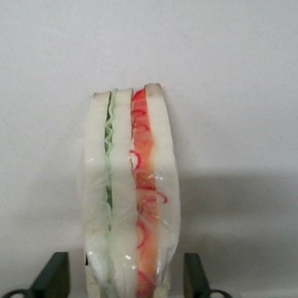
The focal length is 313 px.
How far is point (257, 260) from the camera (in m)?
0.235
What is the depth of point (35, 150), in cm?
21.5
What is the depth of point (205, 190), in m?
0.224
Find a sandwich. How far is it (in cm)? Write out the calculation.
Pixel: (129, 195)
Opposite edges: (83, 223), (180, 217)
Apparent size = sqrt((180 - 83)^2 + (223 - 217)^2) = 97 px
Actual size ≈ 4.6 cm
Depth = focal length * actual size / apparent size = 313 * 4.6 / 97 = 14.8 cm
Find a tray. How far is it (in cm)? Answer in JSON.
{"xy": [12, 89], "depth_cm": 20.8}
